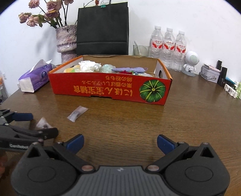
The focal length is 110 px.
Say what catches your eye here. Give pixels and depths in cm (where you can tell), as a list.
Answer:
- purple tissue pack (34, 80): 30.9 cm
- black paper bag (102, 31): 42.6 cm
- glass (140, 50)
- red cardboard box (111, 89): 26.3 cm

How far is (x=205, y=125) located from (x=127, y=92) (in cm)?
20.8

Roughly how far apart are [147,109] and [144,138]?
3.33 inches

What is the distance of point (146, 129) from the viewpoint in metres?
0.206

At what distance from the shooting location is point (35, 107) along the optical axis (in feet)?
0.833

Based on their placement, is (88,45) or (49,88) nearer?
(49,88)

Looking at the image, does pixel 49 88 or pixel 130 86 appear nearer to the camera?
pixel 130 86

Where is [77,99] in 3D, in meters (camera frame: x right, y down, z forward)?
(-0.116, -0.022, 0.282)

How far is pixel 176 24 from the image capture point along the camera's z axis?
41.7 cm

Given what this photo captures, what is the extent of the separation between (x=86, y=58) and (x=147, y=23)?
37.2cm

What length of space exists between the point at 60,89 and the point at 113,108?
174 mm

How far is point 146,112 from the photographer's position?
245mm

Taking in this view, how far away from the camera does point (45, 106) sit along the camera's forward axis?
259 millimetres

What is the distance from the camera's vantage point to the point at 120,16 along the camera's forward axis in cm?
36.7

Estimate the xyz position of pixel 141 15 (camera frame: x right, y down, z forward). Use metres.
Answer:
(0.108, -0.487, 0.428)

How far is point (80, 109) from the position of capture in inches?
9.47

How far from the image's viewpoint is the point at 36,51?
0.623m

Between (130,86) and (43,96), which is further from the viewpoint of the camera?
(43,96)
